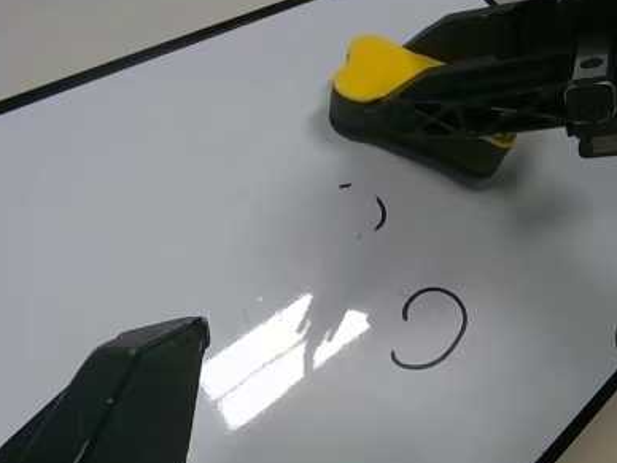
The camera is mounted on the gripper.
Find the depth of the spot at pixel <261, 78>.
I'd say 0.26 m.
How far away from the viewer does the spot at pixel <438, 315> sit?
The camera is 0.22 m from the spot at pixel <438, 315>.
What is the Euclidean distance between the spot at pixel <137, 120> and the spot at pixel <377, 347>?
~0.12 m
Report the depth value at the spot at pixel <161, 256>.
About 0.21 m.
